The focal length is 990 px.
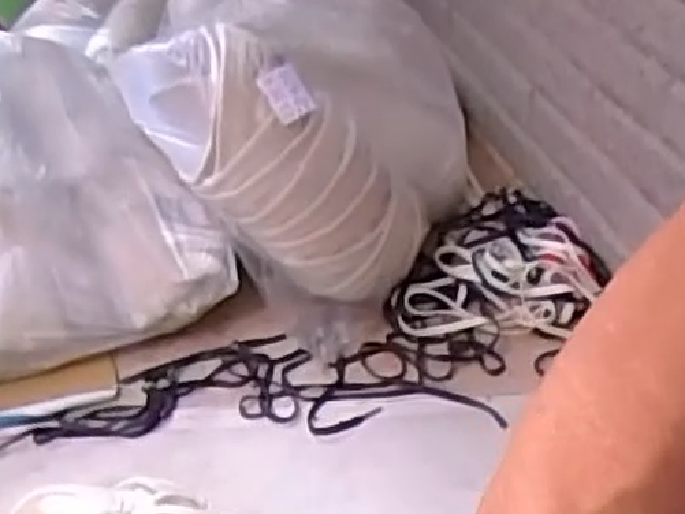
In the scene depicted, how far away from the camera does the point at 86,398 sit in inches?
39.54

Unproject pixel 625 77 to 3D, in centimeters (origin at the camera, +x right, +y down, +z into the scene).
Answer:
(28.1, -17.9, 98.1)

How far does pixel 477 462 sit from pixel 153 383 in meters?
0.342

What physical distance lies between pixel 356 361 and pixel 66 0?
0.700 meters

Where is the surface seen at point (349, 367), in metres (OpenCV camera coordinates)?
(0.007, 0.114, 1.024)

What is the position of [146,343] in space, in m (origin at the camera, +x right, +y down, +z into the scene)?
(-0.209, 0.093, 1.052)

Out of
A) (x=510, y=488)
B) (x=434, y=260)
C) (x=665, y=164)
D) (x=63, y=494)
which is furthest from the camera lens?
(x=434, y=260)

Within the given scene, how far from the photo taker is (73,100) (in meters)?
1.066

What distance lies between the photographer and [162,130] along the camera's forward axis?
1029mm

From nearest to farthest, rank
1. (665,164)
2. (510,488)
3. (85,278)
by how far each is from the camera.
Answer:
(510,488)
(665,164)
(85,278)

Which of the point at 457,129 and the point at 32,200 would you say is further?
the point at 457,129

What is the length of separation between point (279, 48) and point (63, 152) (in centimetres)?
25.1

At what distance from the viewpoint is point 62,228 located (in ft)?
3.323

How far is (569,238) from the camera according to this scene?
108.1cm

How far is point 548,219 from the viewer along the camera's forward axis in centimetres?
112.1

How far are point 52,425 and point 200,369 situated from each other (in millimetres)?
157

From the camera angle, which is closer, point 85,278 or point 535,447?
point 535,447

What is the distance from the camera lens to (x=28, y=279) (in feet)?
3.228

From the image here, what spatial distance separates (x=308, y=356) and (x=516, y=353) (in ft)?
0.708

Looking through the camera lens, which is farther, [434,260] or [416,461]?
[434,260]

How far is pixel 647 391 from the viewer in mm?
247

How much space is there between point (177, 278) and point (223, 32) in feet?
0.850

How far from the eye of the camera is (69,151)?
1.027 meters
